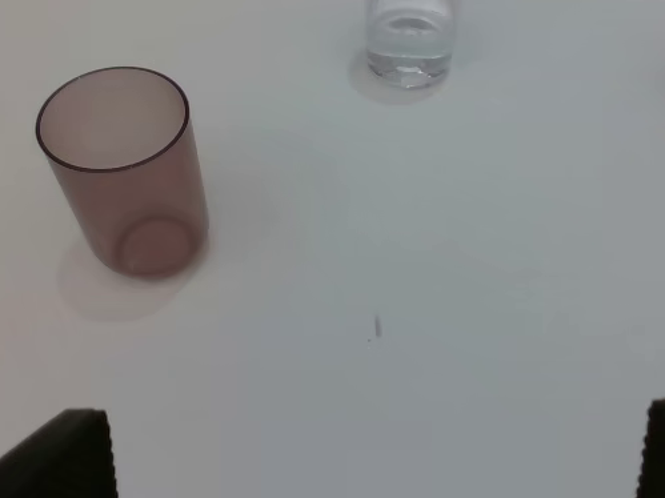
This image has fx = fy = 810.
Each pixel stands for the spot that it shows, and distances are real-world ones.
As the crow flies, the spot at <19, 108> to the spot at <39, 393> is 207mm.
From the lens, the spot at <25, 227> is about 447mm away.
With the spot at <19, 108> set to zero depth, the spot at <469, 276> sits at -87mm.
